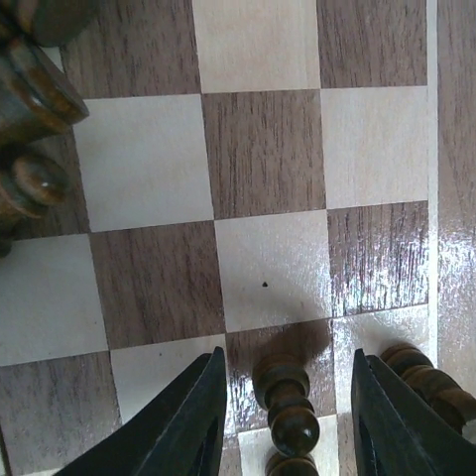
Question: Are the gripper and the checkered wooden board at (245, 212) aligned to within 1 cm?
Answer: no

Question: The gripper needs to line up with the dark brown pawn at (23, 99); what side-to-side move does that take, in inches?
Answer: left 2.0

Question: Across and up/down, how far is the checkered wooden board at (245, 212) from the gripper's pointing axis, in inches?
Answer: left 0.5 / up 1.4

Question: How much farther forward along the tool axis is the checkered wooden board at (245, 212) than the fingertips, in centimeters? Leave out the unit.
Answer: 2.1

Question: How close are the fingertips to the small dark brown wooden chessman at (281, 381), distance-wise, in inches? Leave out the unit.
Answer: 0.2

